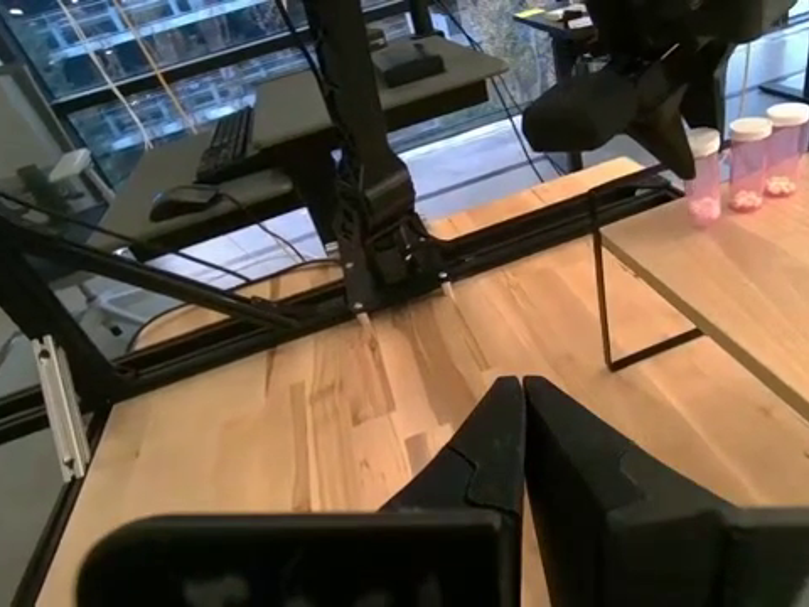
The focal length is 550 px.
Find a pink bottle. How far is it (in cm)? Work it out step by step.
Pixel: (752, 128)
Opposite edges: (748, 211), (751, 119)
Size in the image = √((751 - 748)² + (211 - 119)²) = 92 px
Actual size ≈ 6.5 cm
Distance from the camera = focal length × actual size / size in the image = 550 × 6.5 / 92 = 38.9 cm
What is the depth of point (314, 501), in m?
0.452
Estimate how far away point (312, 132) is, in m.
0.899
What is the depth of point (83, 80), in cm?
294.9
